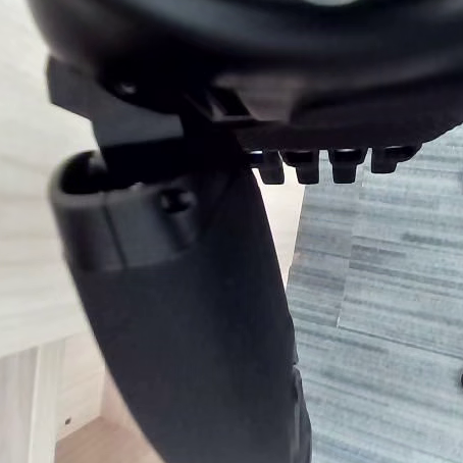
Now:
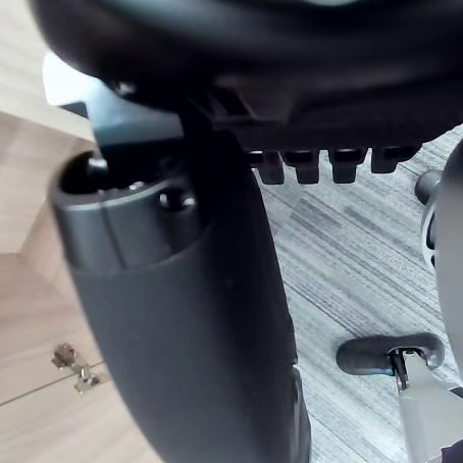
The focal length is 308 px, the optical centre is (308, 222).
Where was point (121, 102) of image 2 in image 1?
moved
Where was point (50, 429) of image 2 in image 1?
out of view
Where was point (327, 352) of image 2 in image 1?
[453, 391]
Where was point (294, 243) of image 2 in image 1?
[364, 291]
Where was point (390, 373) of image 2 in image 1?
out of view
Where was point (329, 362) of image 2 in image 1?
[460, 401]
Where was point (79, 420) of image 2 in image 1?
out of view
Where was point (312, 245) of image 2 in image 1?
[385, 286]
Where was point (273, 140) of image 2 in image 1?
on the gripper
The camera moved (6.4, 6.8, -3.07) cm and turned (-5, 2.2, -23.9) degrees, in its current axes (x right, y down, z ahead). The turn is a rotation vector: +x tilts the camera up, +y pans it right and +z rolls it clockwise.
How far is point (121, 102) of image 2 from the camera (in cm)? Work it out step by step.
Match in image 1: it moved, so can't triangulate
Depth ≈ 5.1 cm
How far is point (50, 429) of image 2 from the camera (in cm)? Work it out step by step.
Match in image 1: out of view, so can't triangulate
Depth ≈ 44.9 cm
